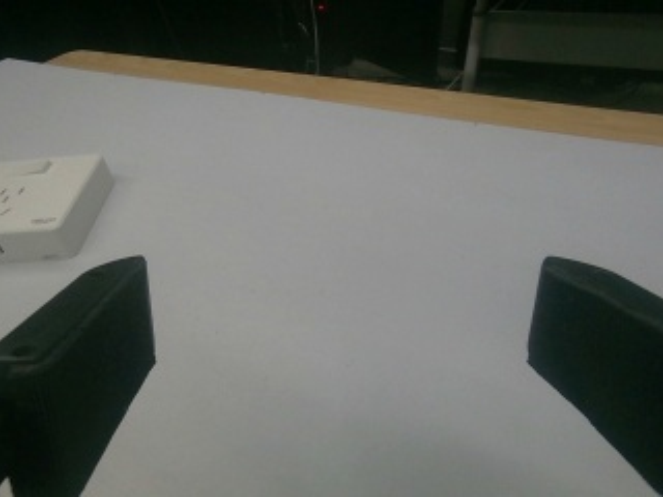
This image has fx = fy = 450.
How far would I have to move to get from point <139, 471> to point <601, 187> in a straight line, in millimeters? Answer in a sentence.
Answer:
From point <139, 471> to point <601, 187> it is 311 mm.
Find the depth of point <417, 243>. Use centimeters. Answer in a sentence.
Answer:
In camera coordinates, point <417, 243> has a depth of 27 cm.
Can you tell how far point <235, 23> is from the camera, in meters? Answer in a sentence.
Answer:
The camera is separated from point <235, 23> by 1.53 m.
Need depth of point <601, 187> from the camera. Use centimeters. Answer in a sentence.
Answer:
The estimated depth of point <601, 187> from the camera is 31 cm.
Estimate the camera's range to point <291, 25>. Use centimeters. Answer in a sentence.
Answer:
From where the picture was taken, point <291, 25> is about 176 cm away.
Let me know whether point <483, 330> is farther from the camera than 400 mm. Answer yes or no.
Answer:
No.
